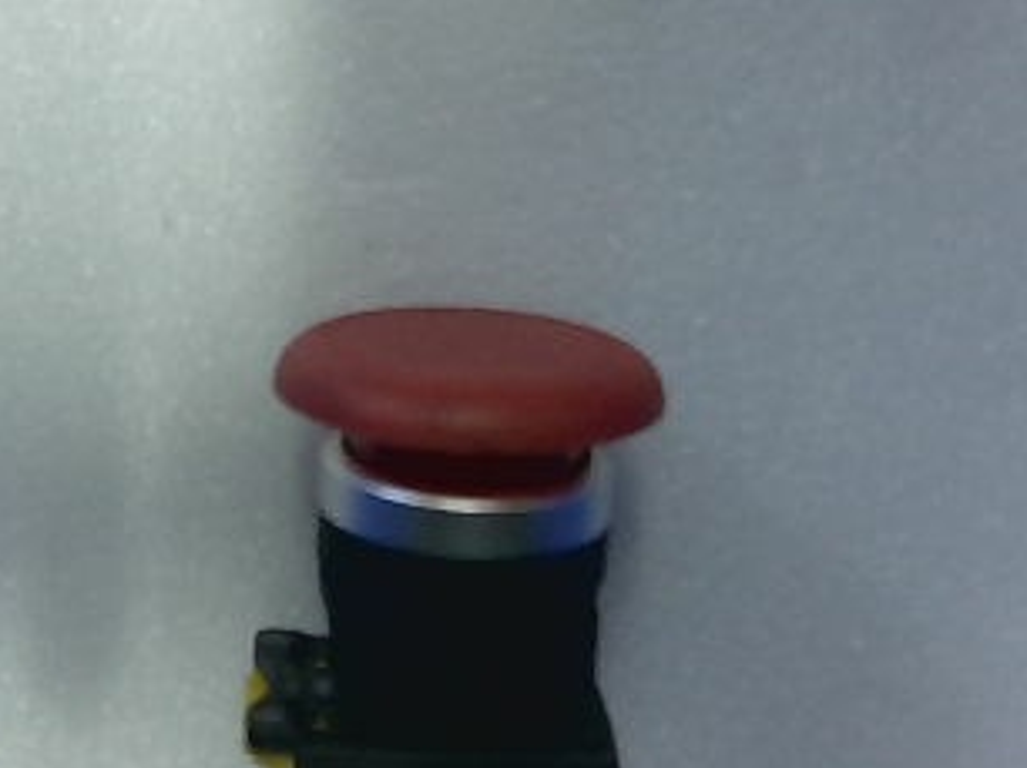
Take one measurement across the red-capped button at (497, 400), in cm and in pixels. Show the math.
Actual size ≈ 3.6 cm
Opposite edges: (286, 400), (662, 400)
Size in pixels = 662 - 286 = 376 px
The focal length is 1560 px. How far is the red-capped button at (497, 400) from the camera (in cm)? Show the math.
Distance from the camera = focal length × actual size / size in pixels = 1560 × 3.6 / 376 = 14.9 cm
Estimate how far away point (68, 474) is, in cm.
17.8
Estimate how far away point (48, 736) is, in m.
0.182
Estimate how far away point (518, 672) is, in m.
0.150
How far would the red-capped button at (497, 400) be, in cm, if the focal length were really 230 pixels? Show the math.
Distance from the camera = focal length × actual size / size in pixels = 230 × 3.6 / 376 = 2.2 cm
